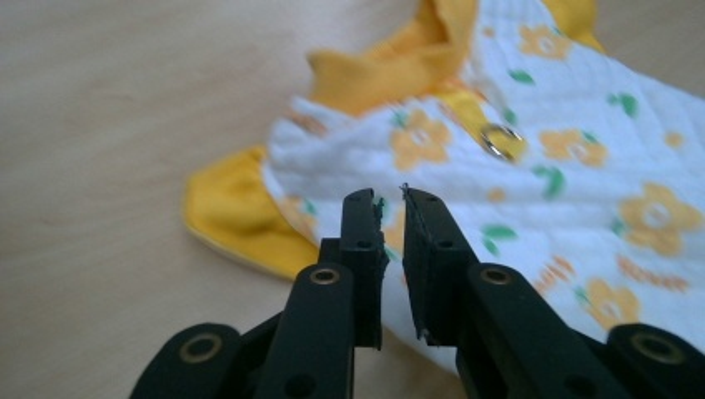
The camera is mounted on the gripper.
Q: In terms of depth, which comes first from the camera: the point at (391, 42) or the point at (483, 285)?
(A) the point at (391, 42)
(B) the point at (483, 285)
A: (B)
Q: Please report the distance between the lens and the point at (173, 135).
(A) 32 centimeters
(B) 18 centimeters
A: (B)
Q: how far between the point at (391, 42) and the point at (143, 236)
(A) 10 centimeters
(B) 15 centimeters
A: (B)
